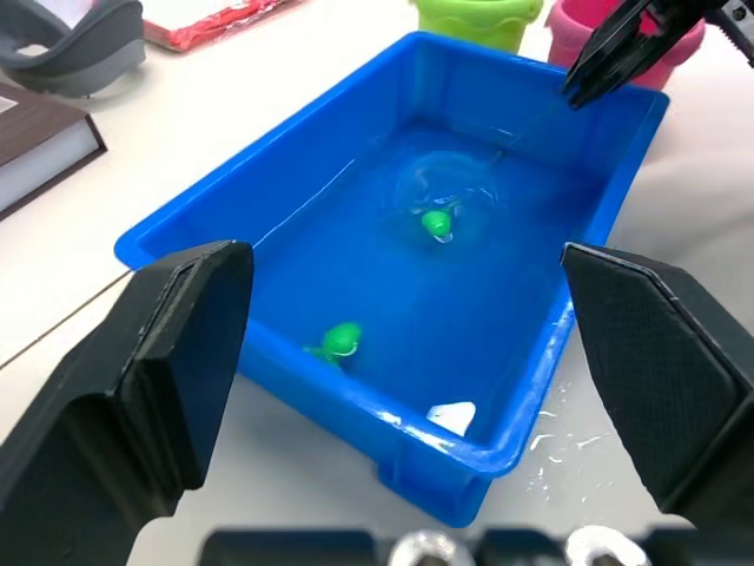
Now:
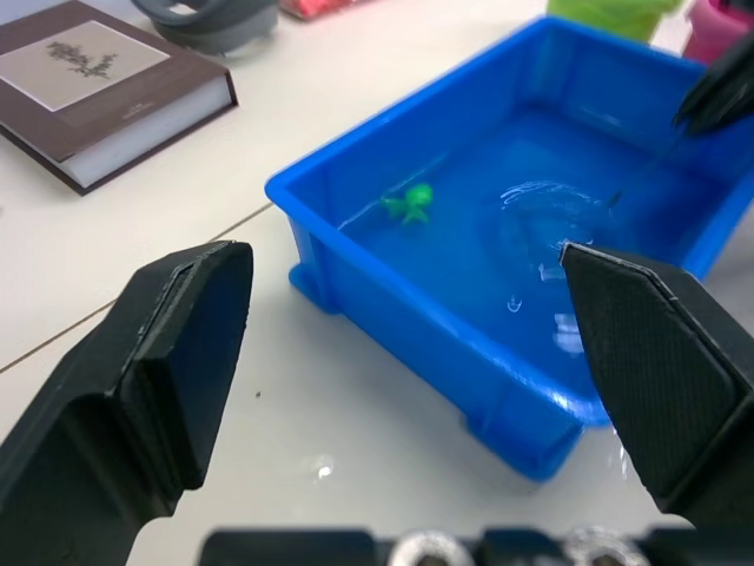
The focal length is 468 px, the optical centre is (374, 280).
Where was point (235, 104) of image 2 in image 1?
[102, 149]
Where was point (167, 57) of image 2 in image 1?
[15, 104]
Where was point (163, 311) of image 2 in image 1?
on the gripper
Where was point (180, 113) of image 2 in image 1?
[35, 166]
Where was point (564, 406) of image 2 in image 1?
[459, 458]
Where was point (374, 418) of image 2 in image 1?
[277, 483]
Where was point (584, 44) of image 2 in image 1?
[455, 56]
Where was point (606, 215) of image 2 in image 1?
[498, 224]
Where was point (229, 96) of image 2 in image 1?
[94, 141]
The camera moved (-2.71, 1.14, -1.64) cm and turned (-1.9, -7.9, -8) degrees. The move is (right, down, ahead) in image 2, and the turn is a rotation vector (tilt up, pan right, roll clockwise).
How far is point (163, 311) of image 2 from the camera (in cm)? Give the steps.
In image 1: it moves with the camera, so can't triangulate
Depth: about 6.4 cm
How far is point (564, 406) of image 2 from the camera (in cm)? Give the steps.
In image 1: (459, 458)
Lens distortion: small
With the camera's turn undone = (459, 458) rotated by (1.9, 7.9, 8) degrees = (501, 461)
Parallax in x = 501 - 564 = -63 px
Pixels from centre = 501 - 374 = 127 px
Depth = (focal length * move right - pixels from centre * move ahead) / parallax = (468 * (-2.71) - 127 * (-1.64)) / (-63) = (-1268.28 - (-208.28)) / (-63) = -1060 / (-63) = 16.8 cm
